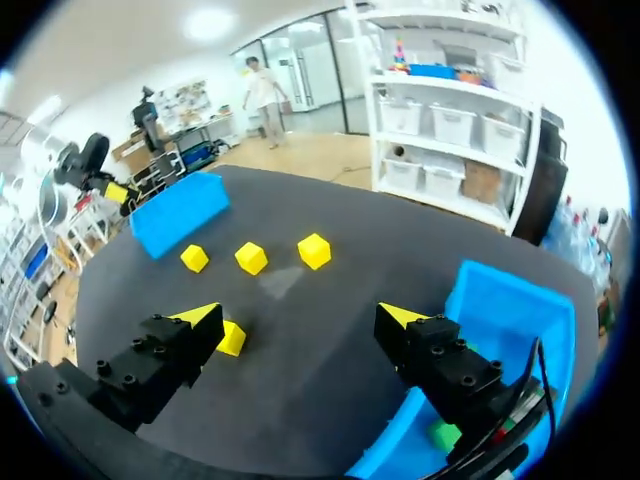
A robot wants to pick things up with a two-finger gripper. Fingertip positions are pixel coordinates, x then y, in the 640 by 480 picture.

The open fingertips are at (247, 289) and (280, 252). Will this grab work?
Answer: No

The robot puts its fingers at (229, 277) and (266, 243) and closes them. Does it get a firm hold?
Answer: Yes

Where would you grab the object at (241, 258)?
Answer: [[234, 278], [270, 247]]

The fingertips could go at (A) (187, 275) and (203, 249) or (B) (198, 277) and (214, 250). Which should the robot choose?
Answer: A

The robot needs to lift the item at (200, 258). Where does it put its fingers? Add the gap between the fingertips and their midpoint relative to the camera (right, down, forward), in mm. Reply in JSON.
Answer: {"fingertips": [[180, 261], [203, 274]], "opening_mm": 75, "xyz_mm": [-190, 57, 309]}

